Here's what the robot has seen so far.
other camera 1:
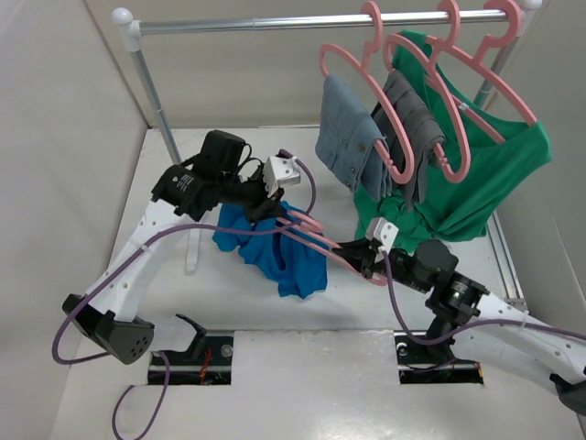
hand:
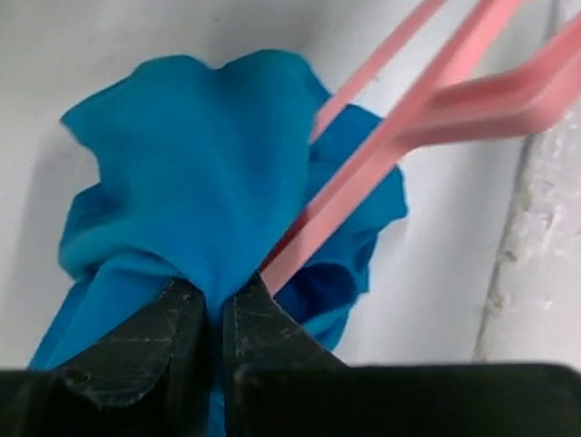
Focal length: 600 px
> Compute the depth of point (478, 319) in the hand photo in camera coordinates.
436 millimeters, roughly.
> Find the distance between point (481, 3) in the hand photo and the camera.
The camera is 177 millimeters from point (481, 3) in the hand photo.
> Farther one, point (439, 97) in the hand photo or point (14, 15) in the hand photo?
I'd go with point (14, 15) in the hand photo.
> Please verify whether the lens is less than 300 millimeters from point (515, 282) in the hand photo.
no
